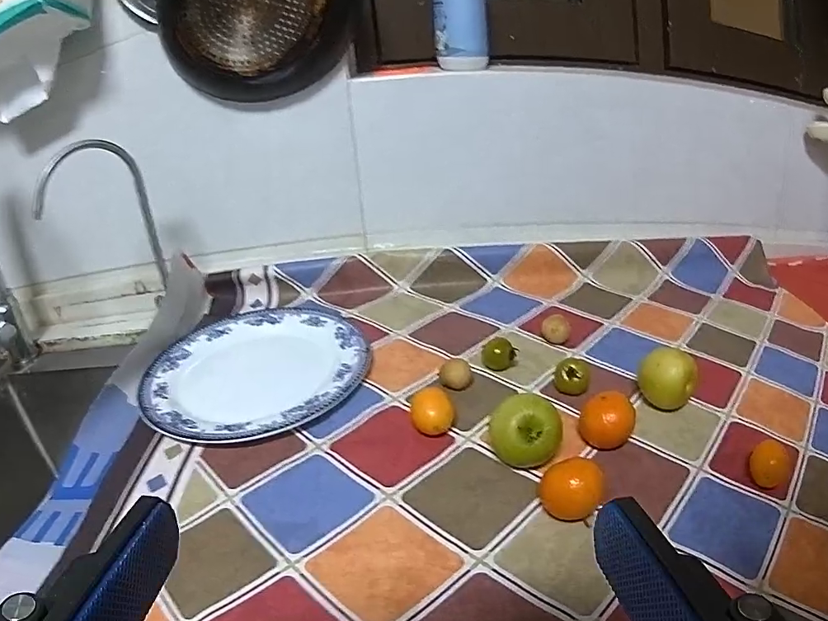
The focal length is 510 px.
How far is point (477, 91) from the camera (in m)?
0.496
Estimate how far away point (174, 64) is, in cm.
46.3
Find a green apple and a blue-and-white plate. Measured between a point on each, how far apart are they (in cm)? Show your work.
Green apple: pixel (526, 423), depth ≈ 31.0 cm
Blue-and-white plate: pixel (251, 374), depth ≈ 45.5 cm
Offset across the image ≈ 21.4 cm
Depth offset = 45.5 - 31.0 = 14.5 cm
Distance = √(offset across the image² + depth offset²) = √(21.4² + 14.5²) = 25.8 cm
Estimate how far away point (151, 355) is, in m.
0.475
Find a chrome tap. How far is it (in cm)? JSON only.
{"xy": [9, 337], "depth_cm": 53.8}
